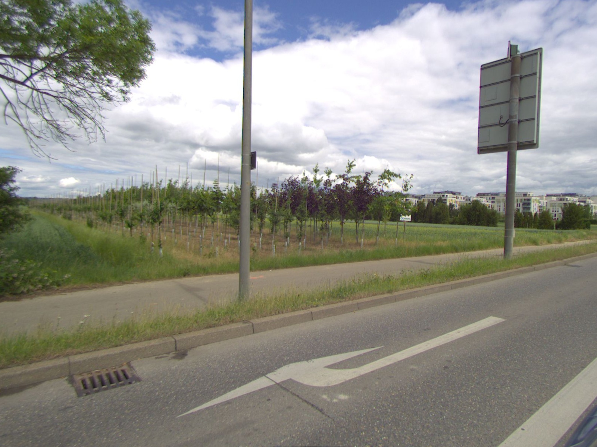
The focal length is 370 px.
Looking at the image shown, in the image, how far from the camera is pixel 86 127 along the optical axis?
8558 millimetres

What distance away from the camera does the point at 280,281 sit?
437 inches

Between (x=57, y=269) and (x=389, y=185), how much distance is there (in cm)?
2078

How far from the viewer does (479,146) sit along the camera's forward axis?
14548 millimetres

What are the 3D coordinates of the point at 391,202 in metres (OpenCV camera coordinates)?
(6.59, -1.45, 25.75)

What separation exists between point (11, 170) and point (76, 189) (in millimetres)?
31557

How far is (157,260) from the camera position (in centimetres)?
1418

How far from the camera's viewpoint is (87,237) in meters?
20.7

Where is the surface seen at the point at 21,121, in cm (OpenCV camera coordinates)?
(-663, -236, 912)

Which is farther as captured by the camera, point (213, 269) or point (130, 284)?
point (213, 269)

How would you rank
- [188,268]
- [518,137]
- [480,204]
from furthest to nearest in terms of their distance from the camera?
1. [480,204]
2. [518,137]
3. [188,268]

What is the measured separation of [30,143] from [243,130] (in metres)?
6.03

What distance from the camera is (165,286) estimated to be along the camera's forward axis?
9880mm

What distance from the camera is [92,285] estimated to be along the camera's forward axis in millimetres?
9706

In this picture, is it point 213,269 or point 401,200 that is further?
point 401,200

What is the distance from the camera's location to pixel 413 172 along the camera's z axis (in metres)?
24.4

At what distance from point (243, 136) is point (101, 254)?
1327 centimetres

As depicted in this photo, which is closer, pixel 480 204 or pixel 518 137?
pixel 518 137

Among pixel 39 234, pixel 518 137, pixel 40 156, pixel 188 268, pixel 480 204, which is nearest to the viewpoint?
pixel 40 156

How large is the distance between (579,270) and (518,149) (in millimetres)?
4706

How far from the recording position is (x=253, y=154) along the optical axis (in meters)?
6.51

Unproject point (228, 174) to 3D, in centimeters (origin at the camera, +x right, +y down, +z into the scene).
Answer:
(-400, -270, 2151)

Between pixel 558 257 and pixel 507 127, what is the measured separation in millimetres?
4948
